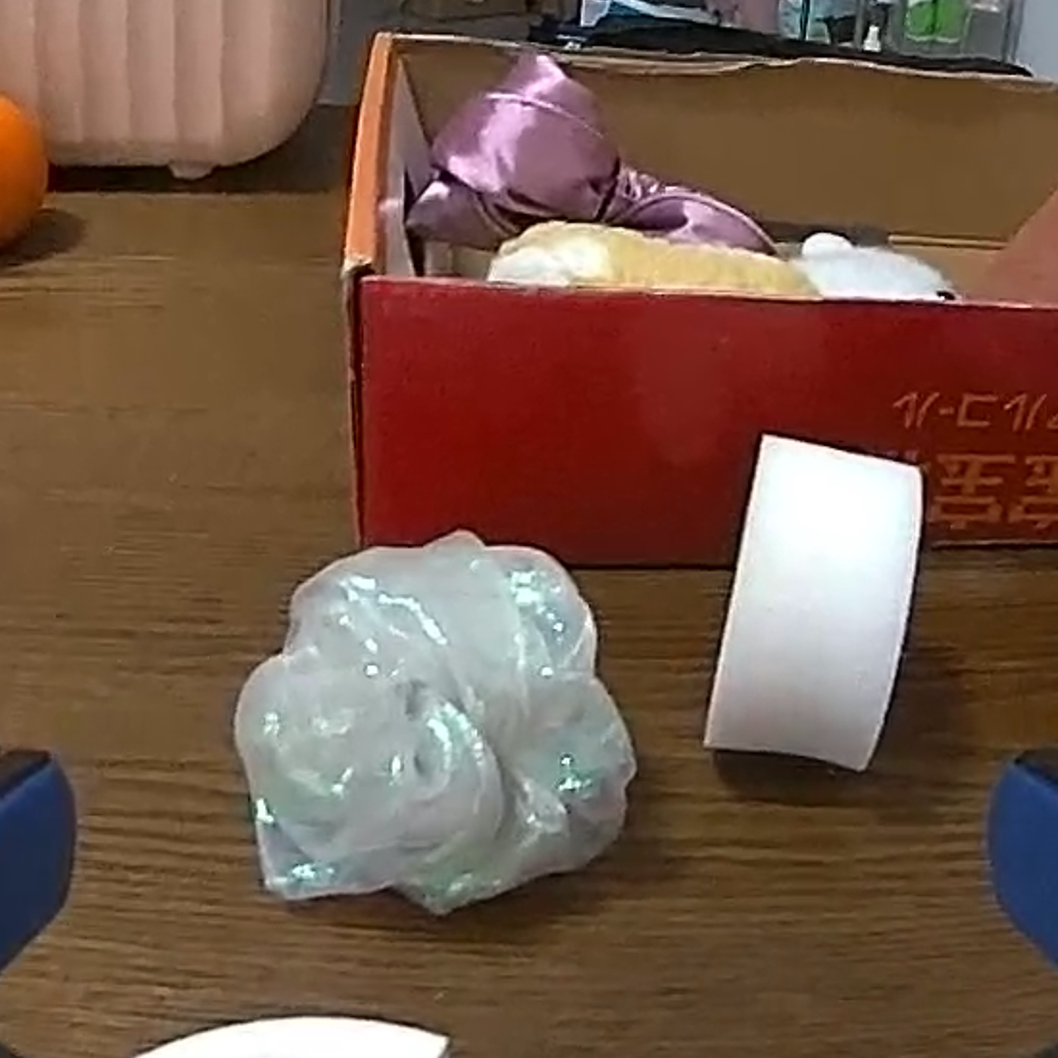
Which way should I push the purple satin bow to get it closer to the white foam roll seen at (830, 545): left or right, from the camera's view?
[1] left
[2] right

2

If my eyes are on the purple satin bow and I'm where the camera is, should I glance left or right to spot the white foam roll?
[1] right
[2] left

1

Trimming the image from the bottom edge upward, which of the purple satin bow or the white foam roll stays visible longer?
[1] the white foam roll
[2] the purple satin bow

2

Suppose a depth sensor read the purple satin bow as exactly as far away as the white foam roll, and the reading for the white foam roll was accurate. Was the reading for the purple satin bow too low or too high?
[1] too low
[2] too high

1

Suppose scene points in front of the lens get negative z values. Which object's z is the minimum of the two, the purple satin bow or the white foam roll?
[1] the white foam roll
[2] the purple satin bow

2

